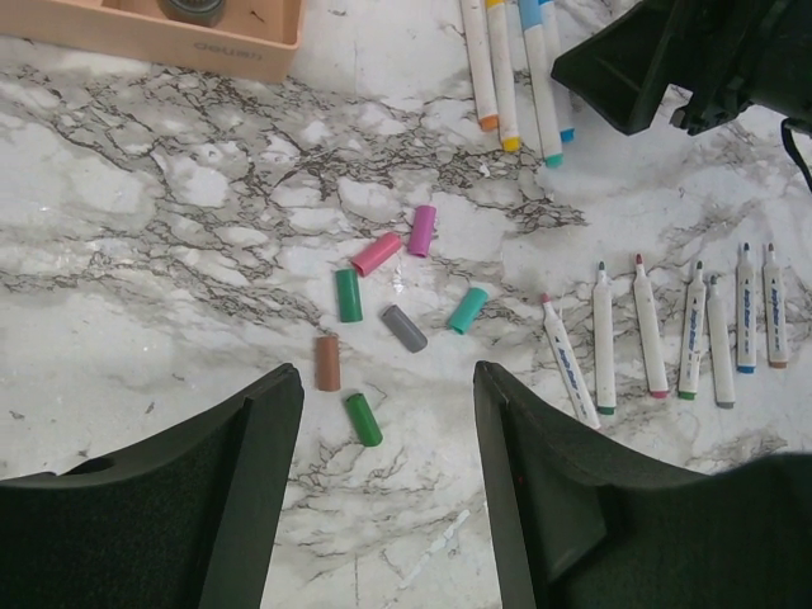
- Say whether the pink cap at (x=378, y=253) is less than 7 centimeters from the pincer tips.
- no
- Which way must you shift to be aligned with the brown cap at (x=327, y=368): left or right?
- left
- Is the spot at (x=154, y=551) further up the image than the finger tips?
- no
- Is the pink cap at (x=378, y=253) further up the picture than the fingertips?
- yes
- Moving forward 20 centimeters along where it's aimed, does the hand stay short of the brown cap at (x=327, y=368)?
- no
